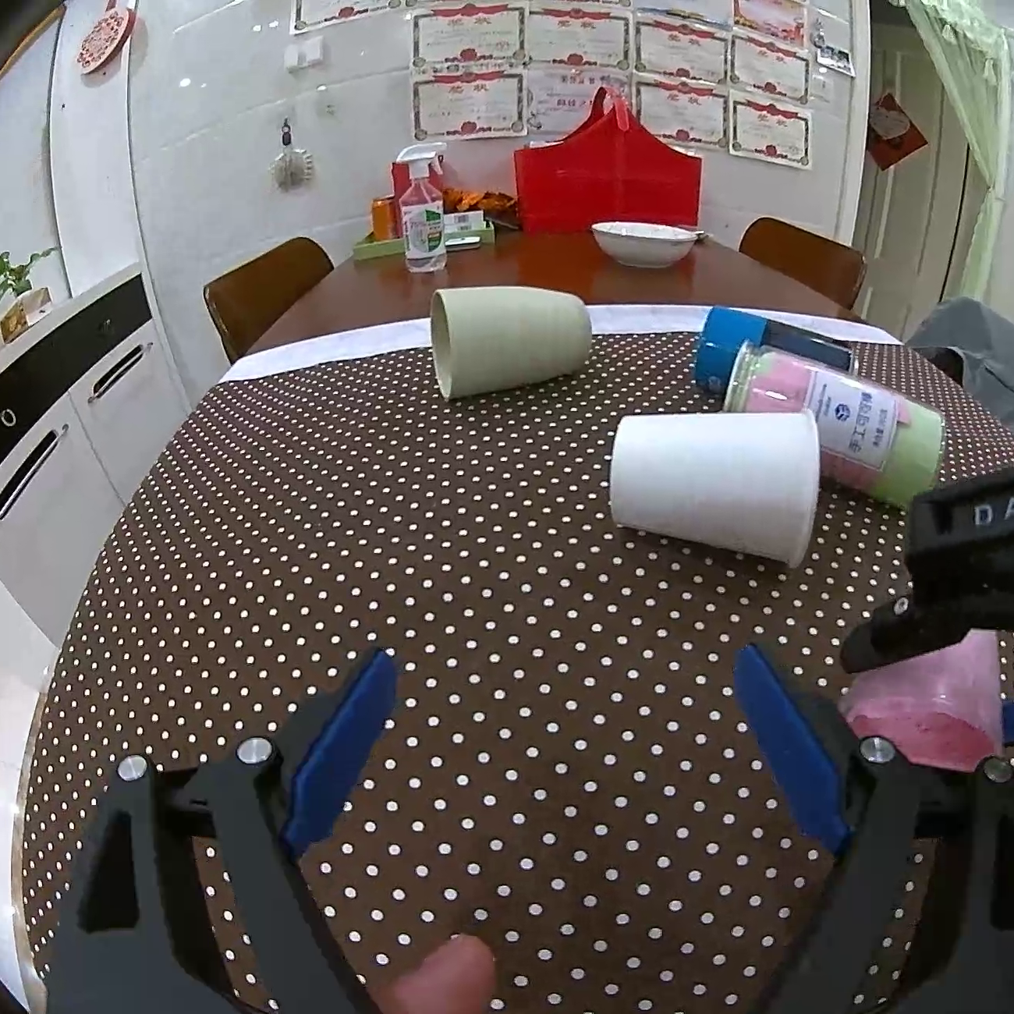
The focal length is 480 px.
I'm trying to figure out if the white paper cup at (725, 480) or the brown dotted cloth is closer to the camera. Which? Tell me briefly.
=> The brown dotted cloth is the nearer one.
Quick check: how far is the white paper cup at (725, 480) from the brown dotted cloth at (569, 797), in cm? Tell me briefly.
=> 13.5 cm
For this image, determine the depth of the white bowl. Answer in cm. Tell me briefly.
=> The camera is 62.2 cm from the white bowl.
Tell me how wide the white paper cup at (725, 480) is. Answer in cm. Tell me briefly.
=> Around 5.8 cm across.
